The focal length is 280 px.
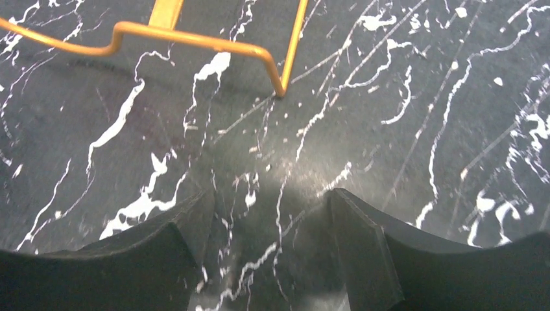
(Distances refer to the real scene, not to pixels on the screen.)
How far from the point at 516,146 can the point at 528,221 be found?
0.139 ft

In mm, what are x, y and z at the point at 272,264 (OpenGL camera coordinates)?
(-2, -58, -154)

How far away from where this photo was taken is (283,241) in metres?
0.156

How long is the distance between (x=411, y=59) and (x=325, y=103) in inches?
2.34

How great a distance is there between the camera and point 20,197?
163 mm

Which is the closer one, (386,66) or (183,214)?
(183,214)

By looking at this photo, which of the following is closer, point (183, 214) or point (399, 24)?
point (183, 214)

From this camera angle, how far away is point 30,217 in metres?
0.161

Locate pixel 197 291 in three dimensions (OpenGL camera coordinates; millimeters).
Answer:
(-43, -73, -153)

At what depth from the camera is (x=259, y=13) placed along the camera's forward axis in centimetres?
17.6

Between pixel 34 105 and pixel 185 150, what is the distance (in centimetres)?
10.0

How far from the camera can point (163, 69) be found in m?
0.172

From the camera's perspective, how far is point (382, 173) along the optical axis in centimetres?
16.0

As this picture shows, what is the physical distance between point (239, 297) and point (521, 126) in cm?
18.9

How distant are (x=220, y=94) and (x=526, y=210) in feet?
0.610

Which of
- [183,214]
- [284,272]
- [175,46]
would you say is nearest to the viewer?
[183,214]

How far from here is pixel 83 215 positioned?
16.0 centimetres

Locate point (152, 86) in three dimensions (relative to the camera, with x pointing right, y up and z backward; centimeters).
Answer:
(-7.5, 4.4, -17.1)

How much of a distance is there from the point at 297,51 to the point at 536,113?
14.5 cm

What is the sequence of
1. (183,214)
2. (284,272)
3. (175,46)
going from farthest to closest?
(175,46), (284,272), (183,214)

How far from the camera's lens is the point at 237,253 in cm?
15.5

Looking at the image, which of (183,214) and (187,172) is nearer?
(183,214)

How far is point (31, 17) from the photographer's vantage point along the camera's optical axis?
18.0cm
